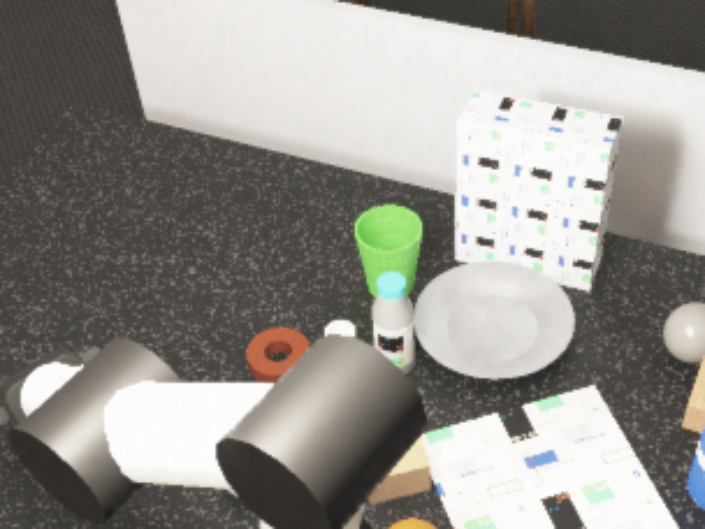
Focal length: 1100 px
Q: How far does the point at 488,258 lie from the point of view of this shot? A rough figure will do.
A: 1.3 m
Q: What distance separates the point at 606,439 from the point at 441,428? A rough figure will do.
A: 0.2 m
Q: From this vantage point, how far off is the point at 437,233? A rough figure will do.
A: 1.4 m
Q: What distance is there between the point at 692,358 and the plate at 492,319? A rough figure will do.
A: 0.2 m
